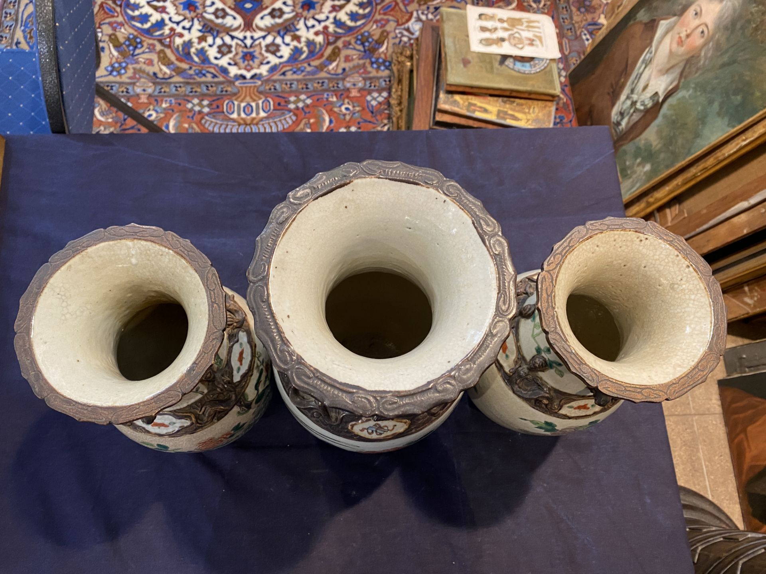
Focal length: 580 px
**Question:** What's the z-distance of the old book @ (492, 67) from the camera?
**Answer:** Approximately 1136 millimeters.

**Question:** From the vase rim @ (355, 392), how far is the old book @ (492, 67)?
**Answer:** It comes to 859 millimeters.

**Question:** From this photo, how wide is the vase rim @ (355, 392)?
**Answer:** Probably around 219 millimeters.

